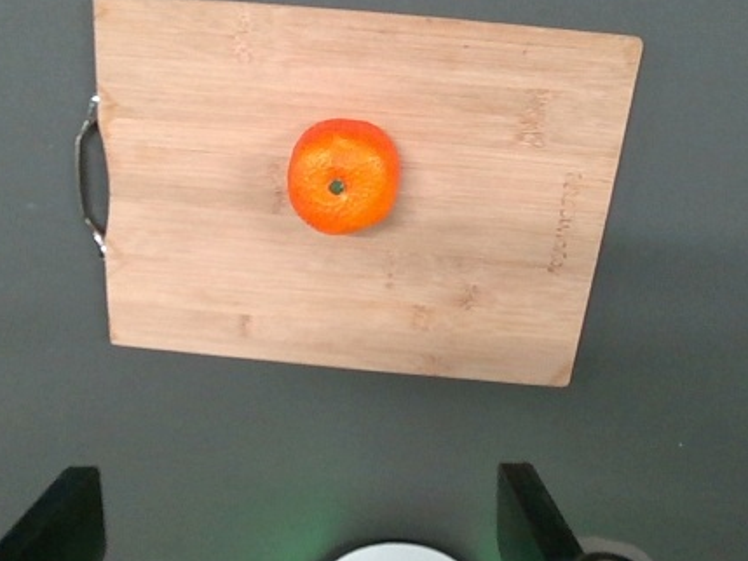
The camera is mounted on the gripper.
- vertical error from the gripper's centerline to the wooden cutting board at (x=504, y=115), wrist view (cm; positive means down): -12.4
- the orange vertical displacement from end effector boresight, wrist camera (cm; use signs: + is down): -8.6
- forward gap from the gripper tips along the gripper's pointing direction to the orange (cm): 22.2
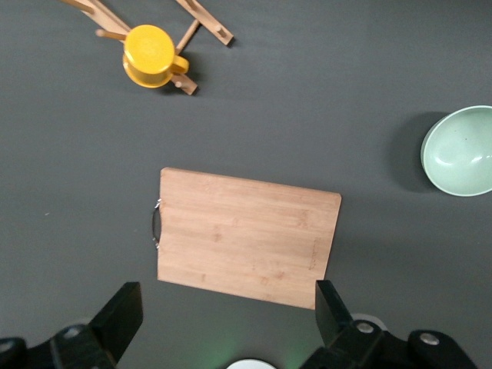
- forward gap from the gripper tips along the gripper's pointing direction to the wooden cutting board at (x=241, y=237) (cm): 39.7
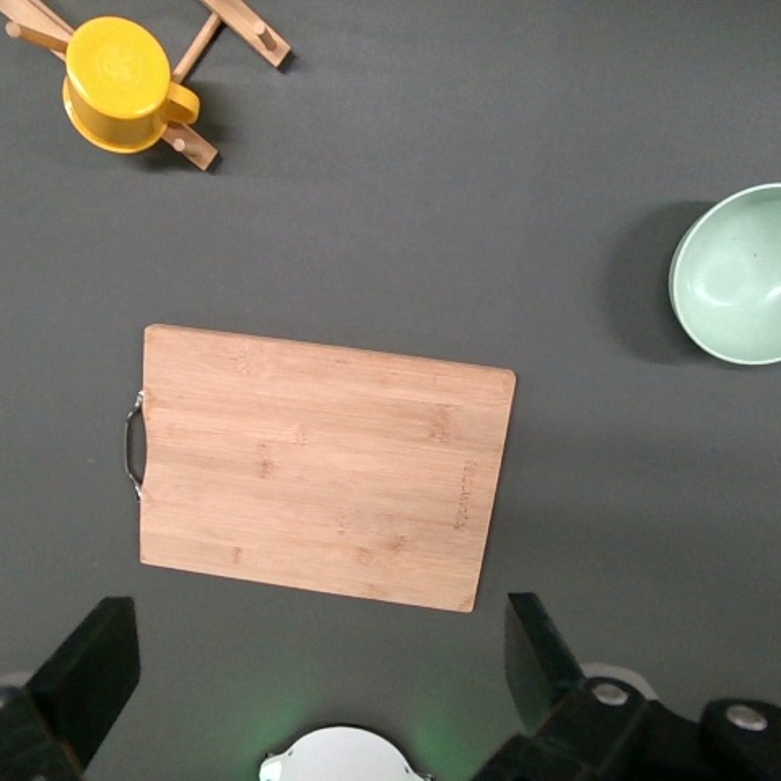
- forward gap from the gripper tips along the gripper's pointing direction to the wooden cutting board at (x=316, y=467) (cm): 41.3
